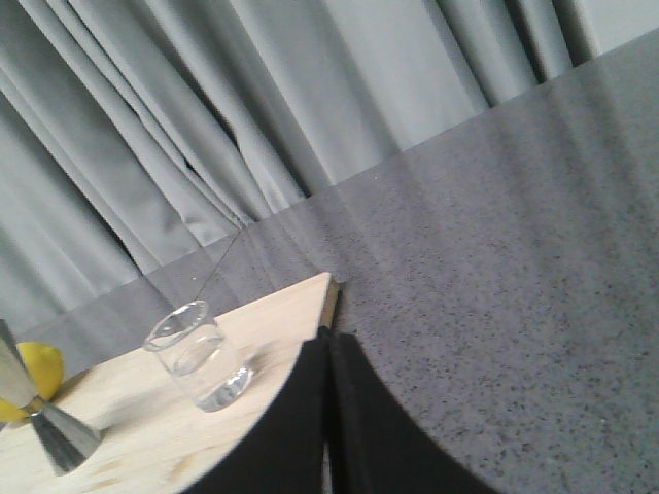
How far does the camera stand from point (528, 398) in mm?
243

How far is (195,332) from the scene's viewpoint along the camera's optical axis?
0.322m

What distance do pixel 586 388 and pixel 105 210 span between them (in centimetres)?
78.1

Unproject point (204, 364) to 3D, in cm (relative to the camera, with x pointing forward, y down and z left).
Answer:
(32.7, 8.3, 8.3)

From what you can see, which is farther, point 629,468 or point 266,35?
point 266,35

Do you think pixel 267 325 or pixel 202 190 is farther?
pixel 202 190

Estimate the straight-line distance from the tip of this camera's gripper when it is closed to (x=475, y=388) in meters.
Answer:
0.172

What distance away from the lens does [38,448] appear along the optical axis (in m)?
0.429

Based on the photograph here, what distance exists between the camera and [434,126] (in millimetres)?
727

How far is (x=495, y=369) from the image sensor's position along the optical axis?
270 millimetres

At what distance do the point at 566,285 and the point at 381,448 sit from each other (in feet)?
0.864

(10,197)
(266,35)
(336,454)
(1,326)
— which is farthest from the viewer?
(10,197)

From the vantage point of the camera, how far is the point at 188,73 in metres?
0.753

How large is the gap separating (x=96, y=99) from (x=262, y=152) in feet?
0.824

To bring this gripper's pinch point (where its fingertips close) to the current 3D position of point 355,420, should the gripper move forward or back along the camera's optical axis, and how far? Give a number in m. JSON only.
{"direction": "back", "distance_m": 0.038}

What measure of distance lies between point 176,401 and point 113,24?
1.818 feet

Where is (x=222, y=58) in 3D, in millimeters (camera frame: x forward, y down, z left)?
(725, -255, 158)

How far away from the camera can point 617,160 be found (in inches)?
15.73

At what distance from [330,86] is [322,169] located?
12.3 centimetres

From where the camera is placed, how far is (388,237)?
49.4 cm

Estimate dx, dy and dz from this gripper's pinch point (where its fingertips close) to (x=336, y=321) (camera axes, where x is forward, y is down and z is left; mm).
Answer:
(283, 36, -2)

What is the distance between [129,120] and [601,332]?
2.275 feet

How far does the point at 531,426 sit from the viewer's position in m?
0.229

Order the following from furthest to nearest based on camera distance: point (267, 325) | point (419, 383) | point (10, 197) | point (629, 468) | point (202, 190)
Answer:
point (10, 197)
point (202, 190)
point (267, 325)
point (419, 383)
point (629, 468)

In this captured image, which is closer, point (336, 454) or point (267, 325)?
point (336, 454)

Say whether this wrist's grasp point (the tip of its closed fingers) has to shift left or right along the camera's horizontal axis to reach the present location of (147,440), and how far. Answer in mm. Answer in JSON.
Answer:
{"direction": "left", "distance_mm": 128}

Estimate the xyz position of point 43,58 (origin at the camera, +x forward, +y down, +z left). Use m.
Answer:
(0.755, -0.264, 0.430)
